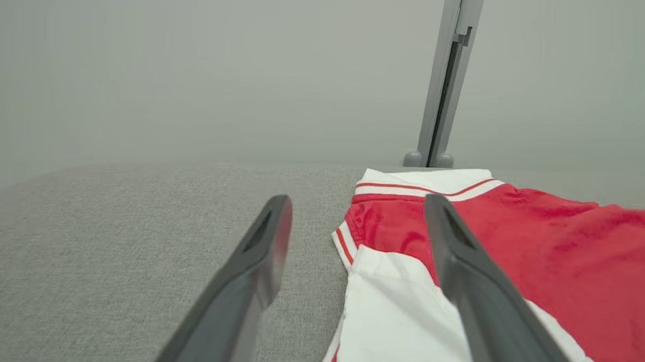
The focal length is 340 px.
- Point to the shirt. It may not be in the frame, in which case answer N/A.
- 613,288
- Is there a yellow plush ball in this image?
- no
